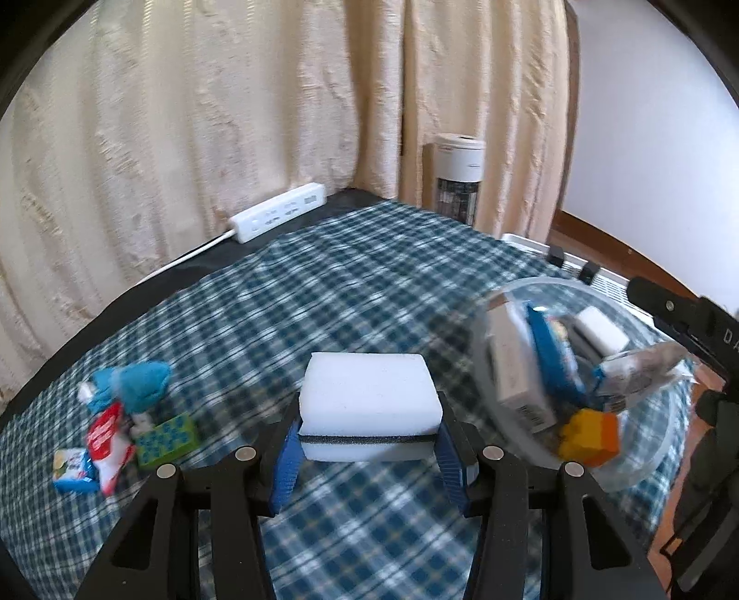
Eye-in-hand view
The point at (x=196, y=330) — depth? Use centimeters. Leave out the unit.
28.4
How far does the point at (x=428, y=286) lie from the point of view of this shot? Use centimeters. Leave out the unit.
31.0
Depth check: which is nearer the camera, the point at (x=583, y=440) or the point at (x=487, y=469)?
point at (x=487, y=469)
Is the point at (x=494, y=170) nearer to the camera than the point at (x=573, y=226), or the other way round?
point at (x=494, y=170)
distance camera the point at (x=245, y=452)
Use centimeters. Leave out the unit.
7.4
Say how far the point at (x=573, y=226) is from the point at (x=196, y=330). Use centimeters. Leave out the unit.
279.6
